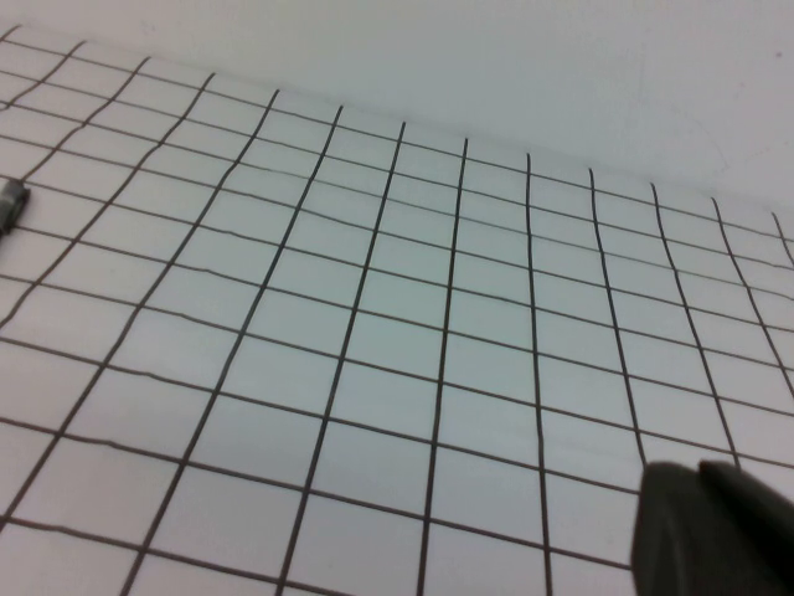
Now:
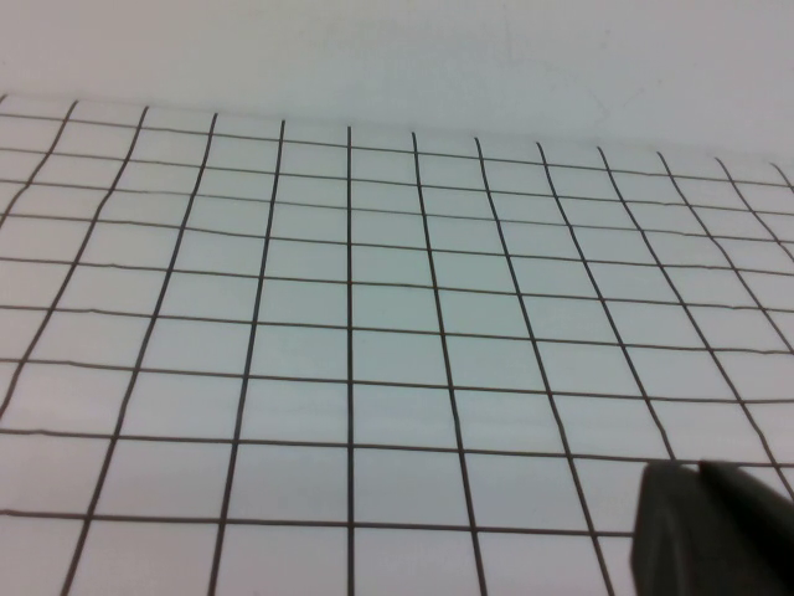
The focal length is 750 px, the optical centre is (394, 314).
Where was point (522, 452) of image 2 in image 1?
[603, 483]
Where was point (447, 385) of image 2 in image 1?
[534, 403]
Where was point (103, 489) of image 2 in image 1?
[200, 439]
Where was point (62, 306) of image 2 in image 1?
[181, 262]
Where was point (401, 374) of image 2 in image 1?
[490, 384]
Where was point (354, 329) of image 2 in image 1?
[449, 333]
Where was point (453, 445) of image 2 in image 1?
[535, 462]
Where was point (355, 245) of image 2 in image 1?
[459, 252]
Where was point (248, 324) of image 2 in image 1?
[349, 310]
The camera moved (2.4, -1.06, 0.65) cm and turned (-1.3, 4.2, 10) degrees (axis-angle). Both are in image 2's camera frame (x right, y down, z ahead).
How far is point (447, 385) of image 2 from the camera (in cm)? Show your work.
In image 1: (534, 403)
Lens distortion: small
Corrected for the turn = (534, 403) rotated by (1.3, -4.2, -10) degrees = (489, 364)
Parallax in x = 489 - 447 = 42 px
Pixels from centre = 489 - 394 = 95 px
Depth = (focal length * move right - pixels from centre * move ahead) / parallax = (750 * 2.4 - 95 * 0.65) / 42 = (1800 - 61.75) / 42 = 1738.25 / 42 = 41.4 cm
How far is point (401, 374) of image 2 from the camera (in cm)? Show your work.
In image 1: (490, 384)
Lens distortion: small
Corrected for the turn = (490, 384) rotated by (1.3, -4.2, -10) degrees = (444, 354)
Parallax in x = 444 - 401 = 43 px
Pixels from centre = 444 - 394 = 50 px
Depth = (focal length * move right - pixels from centre * move ahead) / parallax = (750 * 2.4 - 50 * 0.65) / 43 = (1800 - 32.5) / 43 = 1767.5 / 43 = 41.1 cm
